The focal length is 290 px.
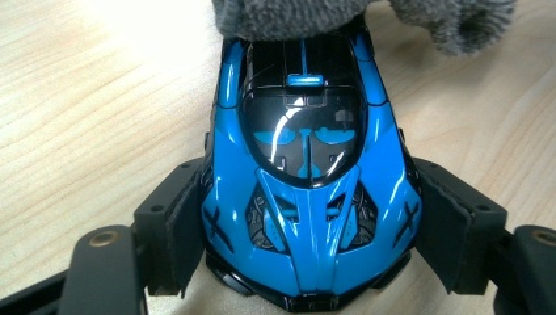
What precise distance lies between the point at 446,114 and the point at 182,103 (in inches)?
4.84

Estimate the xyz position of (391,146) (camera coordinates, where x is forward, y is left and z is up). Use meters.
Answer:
(0.081, -0.032, 0.003)

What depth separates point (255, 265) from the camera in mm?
72

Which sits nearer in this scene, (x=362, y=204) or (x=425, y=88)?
(x=362, y=204)

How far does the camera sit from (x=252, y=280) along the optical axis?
0.074 metres

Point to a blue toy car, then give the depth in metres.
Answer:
(308,163), 0.080 metres

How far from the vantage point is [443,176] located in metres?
0.078

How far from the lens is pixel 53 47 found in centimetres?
15.4

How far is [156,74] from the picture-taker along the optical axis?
0.144m

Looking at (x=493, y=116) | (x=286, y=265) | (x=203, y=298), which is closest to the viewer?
(x=286, y=265)

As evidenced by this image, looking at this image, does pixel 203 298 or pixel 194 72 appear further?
pixel 194 72

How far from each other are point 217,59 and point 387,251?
0.403ft

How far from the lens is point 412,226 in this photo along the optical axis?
75mm

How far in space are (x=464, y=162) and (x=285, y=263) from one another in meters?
0.093

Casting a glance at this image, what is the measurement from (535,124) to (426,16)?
7.4cm

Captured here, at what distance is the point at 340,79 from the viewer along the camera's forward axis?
0.089 metres

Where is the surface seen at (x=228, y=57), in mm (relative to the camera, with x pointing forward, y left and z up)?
(97, 17, 34)

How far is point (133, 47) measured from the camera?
153mm
